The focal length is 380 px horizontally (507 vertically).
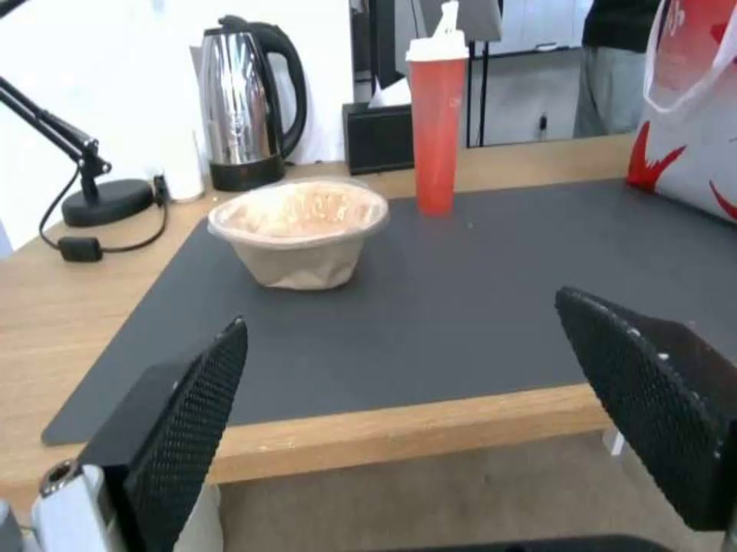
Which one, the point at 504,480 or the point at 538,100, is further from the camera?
the point at 538,100

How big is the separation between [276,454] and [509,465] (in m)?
1.125

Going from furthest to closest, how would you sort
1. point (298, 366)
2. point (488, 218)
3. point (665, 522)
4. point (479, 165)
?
point (665, 522), point (479, 165), point (488, 218), point (298, 366)

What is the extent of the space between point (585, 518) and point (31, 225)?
1570 mm

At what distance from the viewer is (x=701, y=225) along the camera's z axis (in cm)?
50.7

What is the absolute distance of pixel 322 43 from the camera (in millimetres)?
800

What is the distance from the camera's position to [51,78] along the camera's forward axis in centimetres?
79.7

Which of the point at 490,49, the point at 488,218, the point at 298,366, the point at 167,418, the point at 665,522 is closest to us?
the point at 167,418

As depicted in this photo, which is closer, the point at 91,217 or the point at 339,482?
the point at 91,217

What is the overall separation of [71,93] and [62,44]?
0.239ft

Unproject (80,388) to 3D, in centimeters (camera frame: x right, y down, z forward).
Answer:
(-25.7, 7.1, 33.9)

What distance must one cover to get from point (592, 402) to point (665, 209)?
0.406 m

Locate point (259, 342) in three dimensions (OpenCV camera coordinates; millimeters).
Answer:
(-105, 44, 372)

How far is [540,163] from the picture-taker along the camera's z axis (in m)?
0.771

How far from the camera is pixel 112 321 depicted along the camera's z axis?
1.380 ft

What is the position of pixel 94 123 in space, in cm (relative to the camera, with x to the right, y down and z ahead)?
(-60.5, -26.8, 83.4)

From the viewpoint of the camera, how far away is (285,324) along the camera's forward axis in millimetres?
392

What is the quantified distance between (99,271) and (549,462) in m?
1.267

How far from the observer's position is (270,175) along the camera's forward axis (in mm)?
769

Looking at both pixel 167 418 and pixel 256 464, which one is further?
pixel 256 464

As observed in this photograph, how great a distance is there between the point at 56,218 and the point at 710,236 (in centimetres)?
124.5

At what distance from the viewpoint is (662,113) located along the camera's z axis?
499 millimetres

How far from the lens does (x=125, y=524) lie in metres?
0.069
